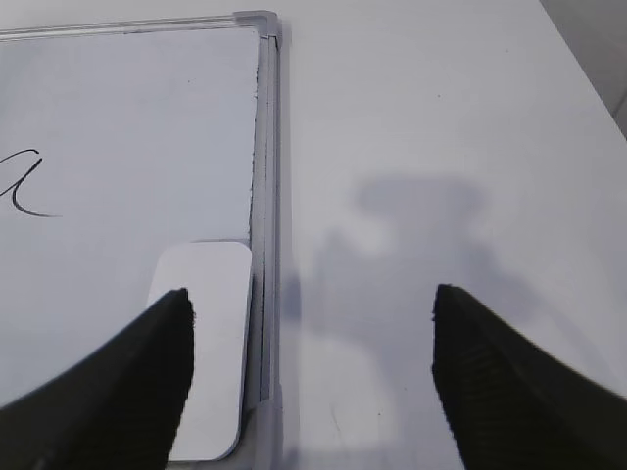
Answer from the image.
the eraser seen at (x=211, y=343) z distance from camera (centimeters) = 27
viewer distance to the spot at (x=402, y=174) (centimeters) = 40
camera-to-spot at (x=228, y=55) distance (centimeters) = 49
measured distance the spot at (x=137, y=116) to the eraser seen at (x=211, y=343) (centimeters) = 26
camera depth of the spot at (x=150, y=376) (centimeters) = 9
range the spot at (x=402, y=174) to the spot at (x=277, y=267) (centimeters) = 13
